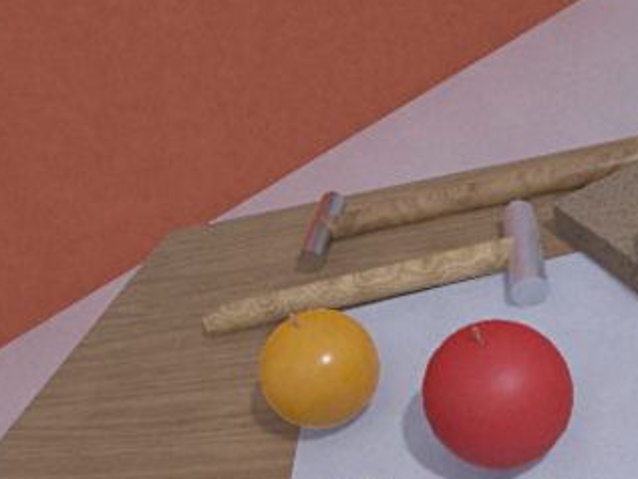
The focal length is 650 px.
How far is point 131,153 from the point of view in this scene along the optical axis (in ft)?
8.899

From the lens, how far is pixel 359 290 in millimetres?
530

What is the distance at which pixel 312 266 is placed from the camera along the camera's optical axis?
2.014 feet

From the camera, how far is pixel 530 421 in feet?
1.015

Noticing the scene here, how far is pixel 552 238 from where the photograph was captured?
51.8 centimetres

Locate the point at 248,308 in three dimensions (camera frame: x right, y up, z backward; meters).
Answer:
(-0.058, -0.060, -0.564)

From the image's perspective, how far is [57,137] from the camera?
2577 millimetres

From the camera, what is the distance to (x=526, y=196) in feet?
1.877

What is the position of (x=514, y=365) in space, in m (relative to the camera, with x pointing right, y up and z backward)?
(0.099, -0.063, -0.317)

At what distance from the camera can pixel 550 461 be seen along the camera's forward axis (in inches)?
13.50

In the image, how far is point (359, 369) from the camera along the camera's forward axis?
40.2cm
